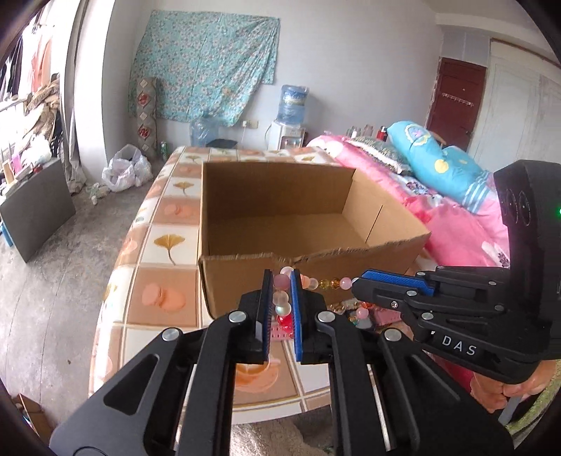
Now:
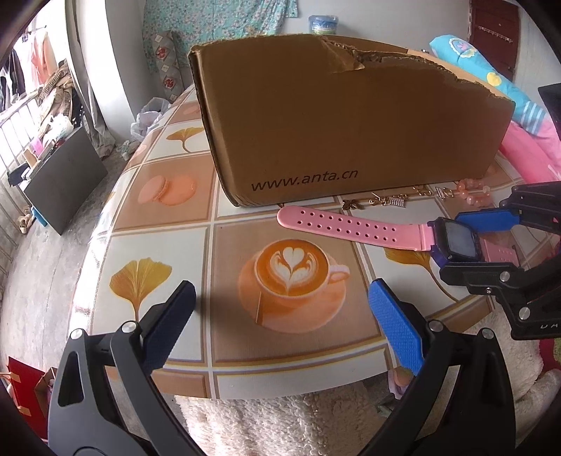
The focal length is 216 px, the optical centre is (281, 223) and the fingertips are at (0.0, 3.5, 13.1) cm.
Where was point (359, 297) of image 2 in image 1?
[286, 374]
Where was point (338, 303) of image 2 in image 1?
[274, 378]
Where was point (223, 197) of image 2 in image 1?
[204, 312]
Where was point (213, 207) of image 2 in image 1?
[199, 319]
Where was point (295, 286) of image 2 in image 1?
[251, 369]
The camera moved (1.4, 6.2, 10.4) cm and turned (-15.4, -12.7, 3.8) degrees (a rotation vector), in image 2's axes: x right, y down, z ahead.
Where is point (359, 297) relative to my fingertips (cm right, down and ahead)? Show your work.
In image 1: (286, 374)
Lens distortion: too large to triangulate
Estimated depth ≈ 11.3 cm
Right of the camera ≈ 4.5 cm
Down from the camera ≈ 4.2 cm
Offset = (right, down, depth) - fingertips = (4.5, 4.2, 11.3) - (0.0, 3.5, 13.1) = (4.5, 0.7, -1.8) cm
Between the fingers? maybe
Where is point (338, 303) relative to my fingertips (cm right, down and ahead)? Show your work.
In image 1: (274, 378)
Lens distortion: too large to triangulate
Estimated depth ≈ 11.1 cm
Right of the camera ≈ 3.2 cm
Down from the camera ≈ 4.4 cm
Offset = (right, down, depth) - fingertips = (3.2, 4.4, 11.1) - (0.0, 3.5, 13.1) = (3.2, 0.9, -2.0) cm
Between the fingers? maybe
